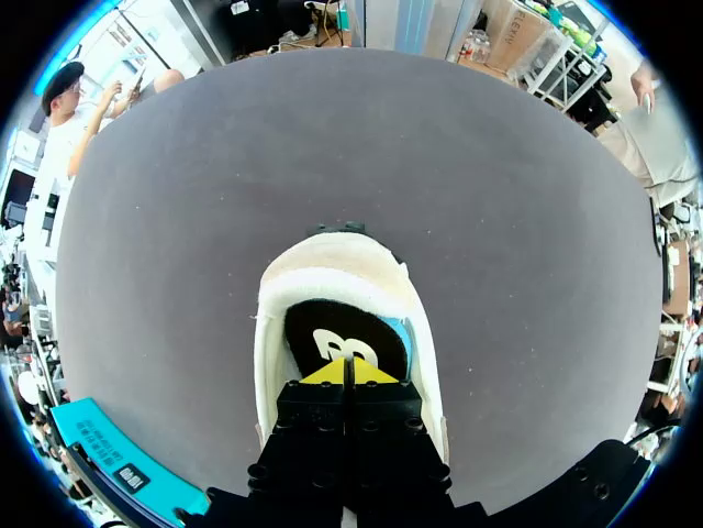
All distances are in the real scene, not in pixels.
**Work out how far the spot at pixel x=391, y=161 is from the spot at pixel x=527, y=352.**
22.4 cm

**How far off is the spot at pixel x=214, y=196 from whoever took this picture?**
19.5 cm

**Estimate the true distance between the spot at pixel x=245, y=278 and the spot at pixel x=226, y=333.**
5.4 cm

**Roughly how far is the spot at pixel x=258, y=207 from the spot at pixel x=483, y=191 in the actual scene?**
20.7 cm

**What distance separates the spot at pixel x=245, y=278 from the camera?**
18.6 cm

